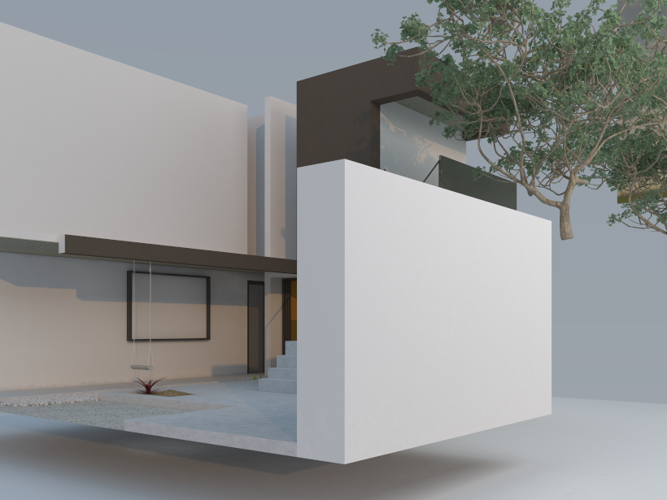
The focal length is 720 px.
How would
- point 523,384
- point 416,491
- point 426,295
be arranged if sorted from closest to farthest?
point 426,295, point 416,491, point 523,384

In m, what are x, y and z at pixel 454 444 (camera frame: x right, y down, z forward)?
(1.76, 2.82, 10.26)

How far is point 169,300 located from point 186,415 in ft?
21.4

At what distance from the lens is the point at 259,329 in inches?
619

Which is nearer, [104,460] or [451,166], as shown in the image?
[104,460]

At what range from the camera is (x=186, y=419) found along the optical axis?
7122mm

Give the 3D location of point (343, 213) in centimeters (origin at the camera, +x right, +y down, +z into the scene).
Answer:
(8, -28, 562)

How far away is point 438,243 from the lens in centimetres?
673

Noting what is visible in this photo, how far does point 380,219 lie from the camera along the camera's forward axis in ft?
19.7

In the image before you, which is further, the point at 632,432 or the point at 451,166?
the point at 451,166

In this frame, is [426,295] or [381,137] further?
[381,137]

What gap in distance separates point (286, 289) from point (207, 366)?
2337 millimetres

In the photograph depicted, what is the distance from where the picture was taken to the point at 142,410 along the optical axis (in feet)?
29.2

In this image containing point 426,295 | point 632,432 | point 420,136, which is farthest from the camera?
point 420,136

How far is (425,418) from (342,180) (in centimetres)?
230

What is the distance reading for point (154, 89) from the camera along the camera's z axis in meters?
13.9

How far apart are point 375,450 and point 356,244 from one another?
1.68 m

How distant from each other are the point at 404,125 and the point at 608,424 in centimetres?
664

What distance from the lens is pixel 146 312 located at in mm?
13266

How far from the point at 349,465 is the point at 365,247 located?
152 inches

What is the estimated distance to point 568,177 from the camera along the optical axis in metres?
12.1

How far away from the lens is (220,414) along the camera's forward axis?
25.0 ft

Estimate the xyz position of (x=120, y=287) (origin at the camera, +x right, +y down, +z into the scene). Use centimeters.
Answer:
(-385, 67, 1288)
